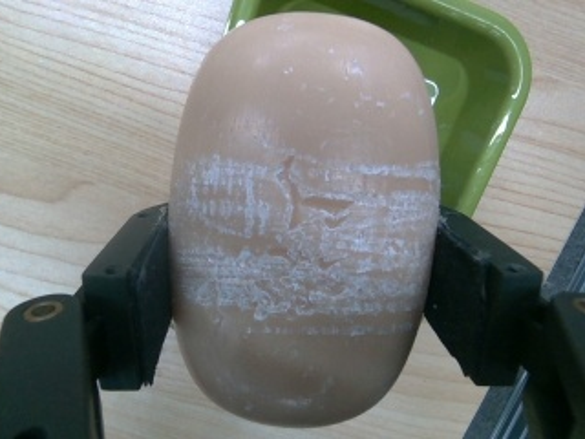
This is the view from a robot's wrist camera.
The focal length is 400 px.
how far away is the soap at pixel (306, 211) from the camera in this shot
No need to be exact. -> 0.07 meters
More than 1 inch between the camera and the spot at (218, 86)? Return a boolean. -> True
